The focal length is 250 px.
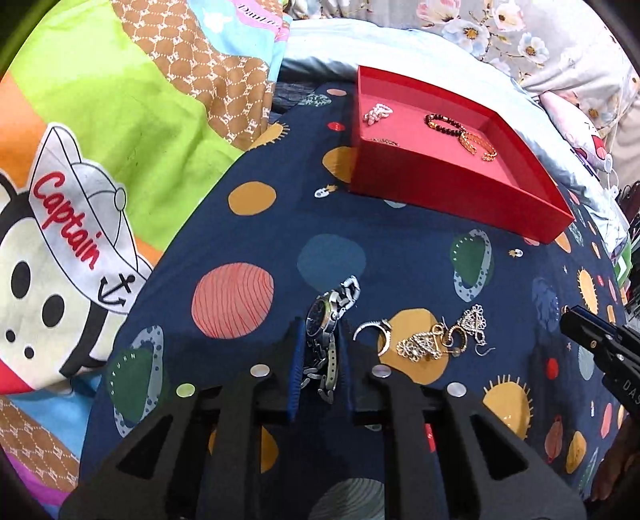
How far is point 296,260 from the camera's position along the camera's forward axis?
0.146 meters

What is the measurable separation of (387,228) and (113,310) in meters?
0.218

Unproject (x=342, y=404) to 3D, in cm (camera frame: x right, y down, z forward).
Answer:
(1.1, 7.1, 10.6)

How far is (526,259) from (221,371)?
0.257 m

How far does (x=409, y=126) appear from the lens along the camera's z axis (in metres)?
0.259

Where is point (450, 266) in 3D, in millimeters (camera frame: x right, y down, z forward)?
(91, 4, 156)

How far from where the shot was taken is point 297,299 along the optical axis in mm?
133

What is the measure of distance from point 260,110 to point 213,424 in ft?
0.990

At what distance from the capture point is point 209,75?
210mm

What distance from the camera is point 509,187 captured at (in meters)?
0.142

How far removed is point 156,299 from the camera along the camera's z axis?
0.122 metres

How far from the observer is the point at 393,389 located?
6.7cm

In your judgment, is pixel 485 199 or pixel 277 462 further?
pixel 485 199

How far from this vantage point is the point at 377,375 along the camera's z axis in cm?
7.4

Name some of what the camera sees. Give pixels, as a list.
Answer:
- bright cartoon blanket (100, 140)
- silver chain-strap watch (326, 320)
- ring (378, 334)

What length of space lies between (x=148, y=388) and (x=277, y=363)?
8.4cm

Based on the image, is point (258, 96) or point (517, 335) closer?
point (517, 335)

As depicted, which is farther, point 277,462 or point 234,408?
point 277,462
